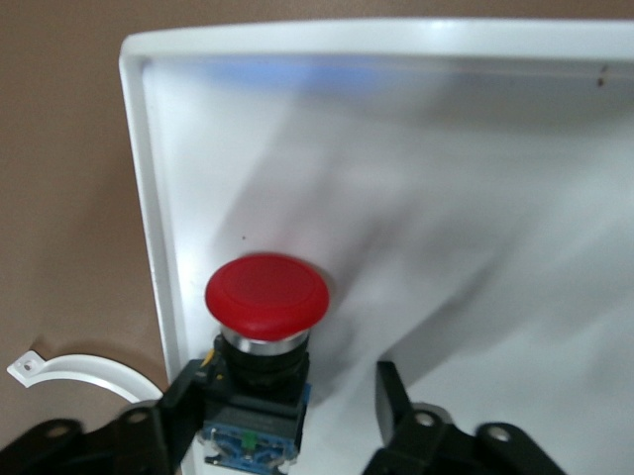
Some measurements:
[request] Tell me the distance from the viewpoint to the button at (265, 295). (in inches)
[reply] Roughly 4.5 in.
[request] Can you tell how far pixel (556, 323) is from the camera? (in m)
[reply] 0.127 m or so.
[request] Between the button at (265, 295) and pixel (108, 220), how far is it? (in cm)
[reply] Estimated: 23.8 cm.
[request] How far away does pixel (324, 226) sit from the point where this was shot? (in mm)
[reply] Depth: 121 mm.
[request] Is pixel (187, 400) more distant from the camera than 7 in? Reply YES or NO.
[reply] NO
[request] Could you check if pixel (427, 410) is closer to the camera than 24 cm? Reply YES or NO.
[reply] YES
